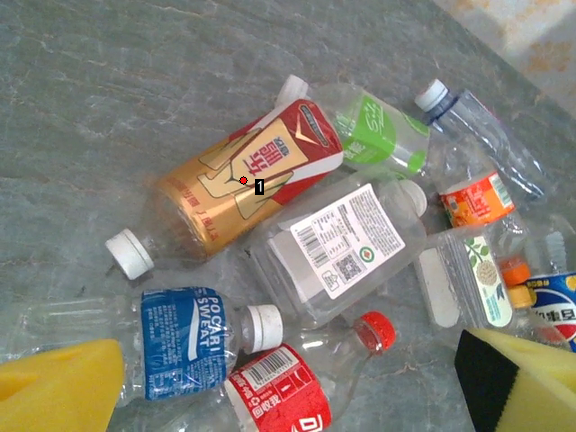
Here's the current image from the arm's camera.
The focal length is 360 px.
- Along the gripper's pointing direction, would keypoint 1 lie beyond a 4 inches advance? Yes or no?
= Yes
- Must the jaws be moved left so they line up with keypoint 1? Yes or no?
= Yes
